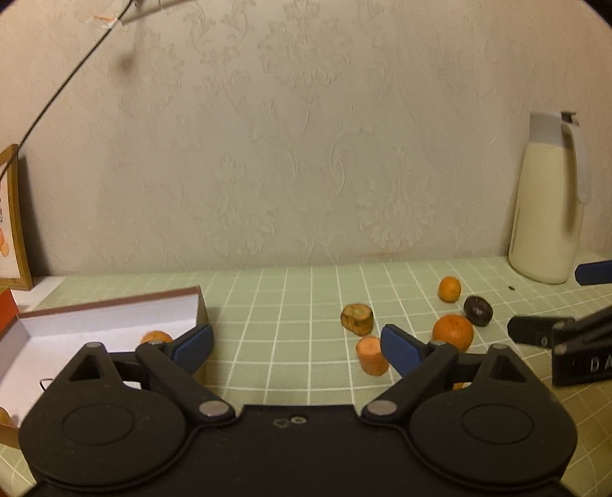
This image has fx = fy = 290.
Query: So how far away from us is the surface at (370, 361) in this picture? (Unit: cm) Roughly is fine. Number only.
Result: 24
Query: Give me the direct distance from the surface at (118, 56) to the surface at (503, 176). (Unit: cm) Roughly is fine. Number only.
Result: 74
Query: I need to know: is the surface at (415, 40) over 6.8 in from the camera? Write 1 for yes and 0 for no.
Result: 1
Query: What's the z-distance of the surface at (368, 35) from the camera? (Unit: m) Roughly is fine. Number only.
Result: 0.34
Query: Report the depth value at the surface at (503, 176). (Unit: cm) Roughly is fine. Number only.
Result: 41
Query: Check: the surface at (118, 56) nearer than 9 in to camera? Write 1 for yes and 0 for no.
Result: 0
